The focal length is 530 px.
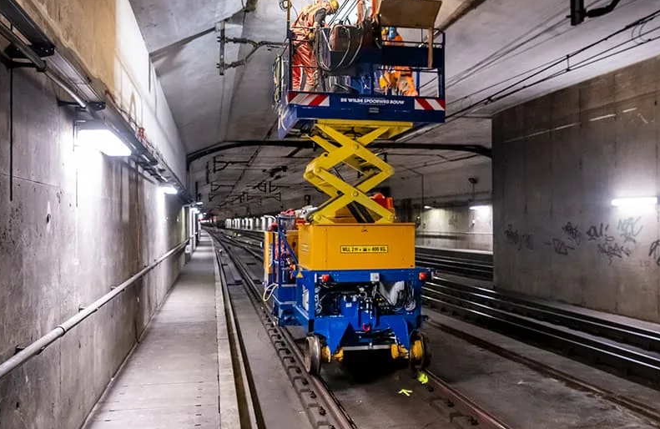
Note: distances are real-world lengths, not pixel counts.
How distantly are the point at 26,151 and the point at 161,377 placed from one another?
4.49 m

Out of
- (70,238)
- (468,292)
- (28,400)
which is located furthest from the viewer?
(468,292)

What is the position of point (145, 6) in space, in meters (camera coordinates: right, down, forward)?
(-2.58, -2.92, 7.57)

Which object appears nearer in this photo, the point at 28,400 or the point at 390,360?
the point at 28,400

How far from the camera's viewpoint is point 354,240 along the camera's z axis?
713 centimetres

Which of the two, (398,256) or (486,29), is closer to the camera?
(398,256)

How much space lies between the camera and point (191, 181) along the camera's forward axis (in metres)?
27.1

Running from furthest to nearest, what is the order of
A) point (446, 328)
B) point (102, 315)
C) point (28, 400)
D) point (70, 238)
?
point (446, 328) > point (102, 315) > point (70, 238) > point (28, 400)

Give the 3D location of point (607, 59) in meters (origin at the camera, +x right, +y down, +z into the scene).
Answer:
(5.61, -3.12, 10.68)

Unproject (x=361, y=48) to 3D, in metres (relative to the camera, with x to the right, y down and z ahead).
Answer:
(0.44, -2.27, 7.33)

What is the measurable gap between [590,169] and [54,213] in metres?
11.5

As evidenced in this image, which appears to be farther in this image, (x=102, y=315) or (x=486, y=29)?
(x=486, y=29)

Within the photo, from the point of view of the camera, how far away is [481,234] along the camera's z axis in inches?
1085

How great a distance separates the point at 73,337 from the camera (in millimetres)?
5112

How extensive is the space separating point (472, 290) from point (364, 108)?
10553 mm

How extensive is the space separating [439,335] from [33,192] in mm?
8764

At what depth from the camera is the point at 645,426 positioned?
5.93 meters

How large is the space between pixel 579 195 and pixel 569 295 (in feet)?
8.11

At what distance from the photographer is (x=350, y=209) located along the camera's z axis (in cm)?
786

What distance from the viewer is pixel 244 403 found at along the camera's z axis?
6.72 metres

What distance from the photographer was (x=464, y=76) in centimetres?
1211

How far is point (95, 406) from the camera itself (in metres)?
6.12

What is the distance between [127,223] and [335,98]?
3.92 meters
